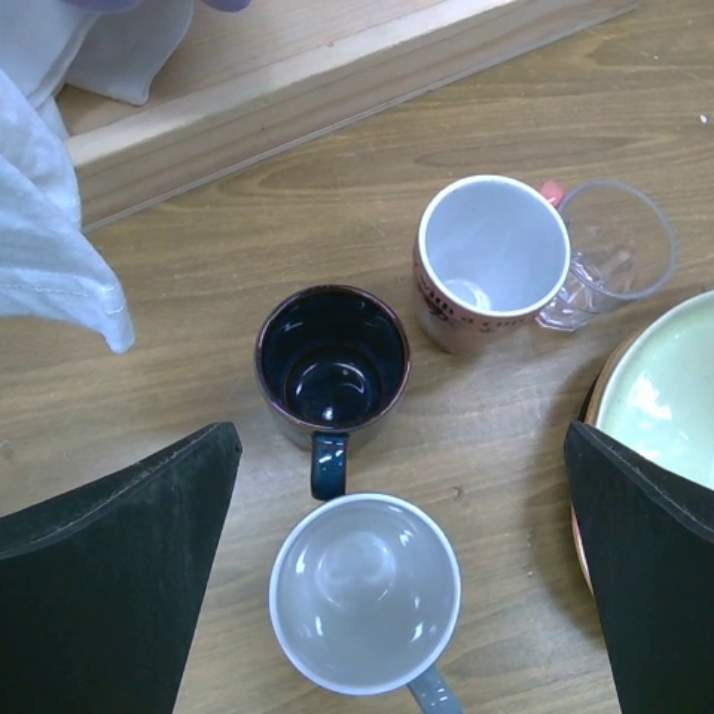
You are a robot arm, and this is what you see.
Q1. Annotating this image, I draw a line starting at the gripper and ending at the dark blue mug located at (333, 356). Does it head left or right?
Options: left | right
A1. left

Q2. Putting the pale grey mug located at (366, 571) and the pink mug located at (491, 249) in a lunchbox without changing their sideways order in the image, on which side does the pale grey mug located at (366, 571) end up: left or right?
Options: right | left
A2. left

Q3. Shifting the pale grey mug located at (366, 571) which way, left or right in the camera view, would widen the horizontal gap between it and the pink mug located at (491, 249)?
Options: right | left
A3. left

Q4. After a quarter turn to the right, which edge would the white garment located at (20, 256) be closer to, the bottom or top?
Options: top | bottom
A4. top

